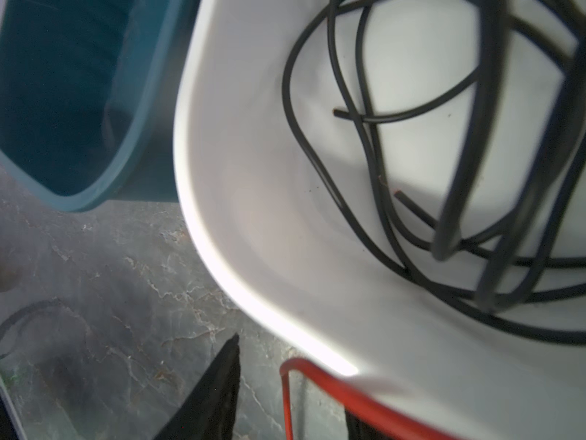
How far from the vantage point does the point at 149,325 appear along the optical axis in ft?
0.548

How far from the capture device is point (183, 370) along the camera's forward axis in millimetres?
152

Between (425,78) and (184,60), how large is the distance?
0.302 ft

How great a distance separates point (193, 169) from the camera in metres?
0.068

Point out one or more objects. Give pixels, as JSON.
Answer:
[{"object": "white tub", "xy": [258, 228]}]

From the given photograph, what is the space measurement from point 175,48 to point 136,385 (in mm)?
195

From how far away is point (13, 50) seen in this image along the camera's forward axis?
145 millimetres

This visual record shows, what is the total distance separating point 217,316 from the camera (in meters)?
0.143

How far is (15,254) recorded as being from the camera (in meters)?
0.268

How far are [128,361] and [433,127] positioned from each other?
22.7cm

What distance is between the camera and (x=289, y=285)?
6.2 cm

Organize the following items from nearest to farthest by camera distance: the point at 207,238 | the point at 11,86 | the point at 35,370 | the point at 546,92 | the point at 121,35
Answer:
1. the point at 207,238
2. the point at 546,92
3. the point at 11,86
4. the point at 121,35
5. the point at 35,370

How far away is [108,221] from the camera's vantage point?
0.641ft

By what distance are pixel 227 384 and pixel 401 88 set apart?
12.6cm

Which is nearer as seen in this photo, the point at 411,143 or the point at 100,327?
the point at 411,143

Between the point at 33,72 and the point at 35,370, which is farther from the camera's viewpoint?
the point at 35,370

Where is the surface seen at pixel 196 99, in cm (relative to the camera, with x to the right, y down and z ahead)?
(-2.8, -3.3, 7.0)

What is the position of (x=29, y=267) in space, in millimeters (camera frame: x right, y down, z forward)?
(-271, 46, 251)
